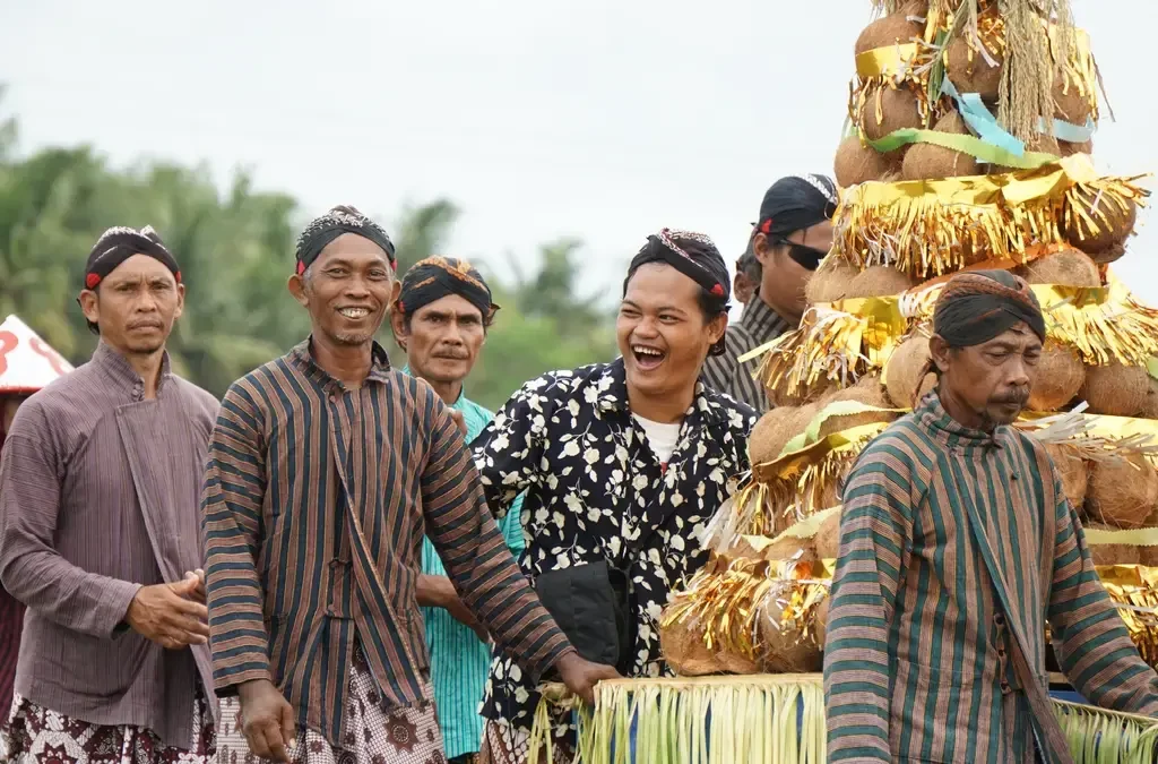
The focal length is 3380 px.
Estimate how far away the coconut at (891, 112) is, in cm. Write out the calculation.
Edge pixels: (861, 117), (917, 102)
True size ≈ 16.5 cm
Apparent size = √((917 - 861)² + (117 - 102)²) = 58 px
Distance = focal length · true size / apparent size = 3380 · 16.5 / 58 = 961.6 cm
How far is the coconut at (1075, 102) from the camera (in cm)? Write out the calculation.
Edge pixels: (1072, 83), (1073, 123)
True size ≈ 11.3 cm
Apparent size = √((1073 - 1072)² + (123 - 83)²) = 40 px
Distance = focal length · true size / apparent size = 3380 · 11.3 / 40 = 954.9 cm
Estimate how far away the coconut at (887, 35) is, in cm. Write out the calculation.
Edge pixels: (854, 46), (920, 26)
True size ≈ 19.8 cm
Apparent size = √((920 - 854)² + (46 - 26)²) = 69 px
Distance = focal length · true size / apparent size = 3380 · 19.8 / 69 = 969.9 cm
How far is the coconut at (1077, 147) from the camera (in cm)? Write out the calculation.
Edge pixels: (1058, 147), (1093, 147)
True size ≈ 9.8 cm
Apparent size = 1093 - 1058 = 35 px
Distance = focal length · true size / apparent size = 3380 · 9.8 / 35 = 946.4 cm
